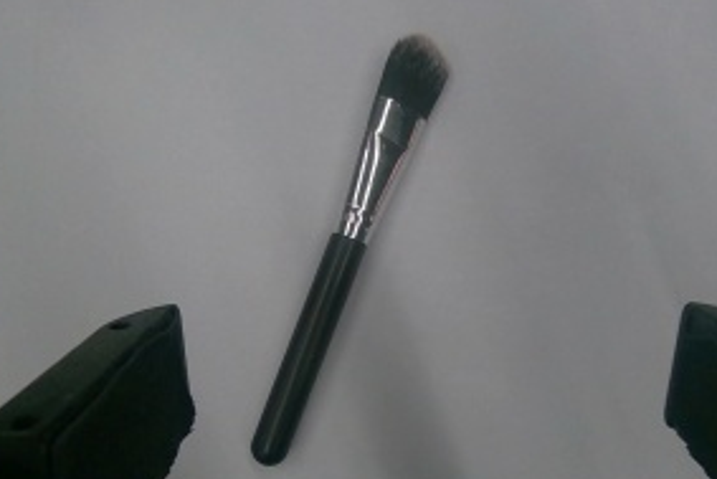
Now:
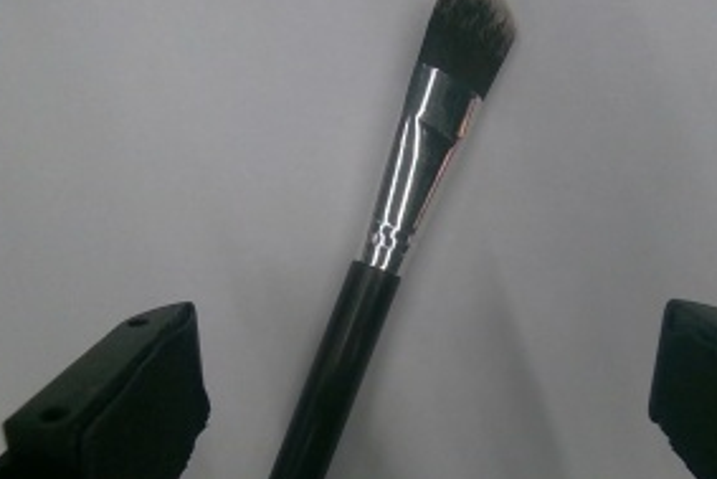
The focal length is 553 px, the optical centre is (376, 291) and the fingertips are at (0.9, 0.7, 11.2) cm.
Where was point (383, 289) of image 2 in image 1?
[351, 255]
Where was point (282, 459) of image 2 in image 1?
[282, 369]
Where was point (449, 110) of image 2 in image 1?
[401, 128]
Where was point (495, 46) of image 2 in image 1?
[433, 83]
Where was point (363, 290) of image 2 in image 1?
[338, 253]
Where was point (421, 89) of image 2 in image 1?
[380, 113]
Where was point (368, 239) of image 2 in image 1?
[342, 217]
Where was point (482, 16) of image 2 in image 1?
[422, 62]
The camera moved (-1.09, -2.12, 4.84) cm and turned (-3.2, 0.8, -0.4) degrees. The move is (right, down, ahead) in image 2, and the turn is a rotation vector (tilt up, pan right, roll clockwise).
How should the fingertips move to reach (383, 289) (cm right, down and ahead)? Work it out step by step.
Match in image 1: (351, 255)
Lens distortion: small
Without the rotation = (351, 255) rotated by (3.2, -0.8, 0.4) degrees = (343, 224)
Disparity in y = 224 − 289 = -65 px
Pixels from centre = 224 − 291 = -67 px
Depth = (focal length × move down − pixels from centre × move ahead) / disparity = (553 × (-2.12) − (-67) × 4.84) / (-65) = (-1172.36 − (-324.28)) / (-65) = -848.08 / (-65) = 13.0 cm
Right of the camera = (x − centre x) × depth / focal length = (383 − 376) × 13.0 / 553 = 0.2 cm
Down from the camera = (y − centre y) × depth / focal length = (289 − 291) × 13.0 / 553 = 0.0 cm
From the fingertips = (right, down, depth) − fingertips = (0.2, 0.0, 13.0) − (0.9, 0.7, 11.2) = (-0.7, -0.7, 1.8) cm
Between the fingers? no
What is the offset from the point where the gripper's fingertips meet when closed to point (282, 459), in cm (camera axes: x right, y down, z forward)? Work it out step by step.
Match in image 1: (282, 369)
Lens distortion: small
Without the rotation = (282, 369) rotated by (3.2, -0.8, 0.4) degrees = (274, 337)
Disparity in y = 337 − 459 = -122 px
Pixels from centre = 337 − 291 = 46 px
Depth = (focal length × move down − pixels from centre × move ahead) / disparity = (553 × (-2.12) − 46 × 4.84) / (-122) = (-1172.36 − 222.64) / (-122) = -1395 / (-122) = 11.4 cm
Right of the camera = (x − centre x) × depth / focal length = (282 − 376) × 11.4 / 553 = -1.9 cm
Down from the camera = (y − centre y) × depth / focal length = (459 − 291) × 11.4 / 553 = 3.5 cm
From the fingertips = (right, down, depth) − fingertips = (-1.9, 3.5, 11.4) − (0.9, 0.7, 11.2) = (-2.8, 2.8, 0.2) cm
Between the fingers? no
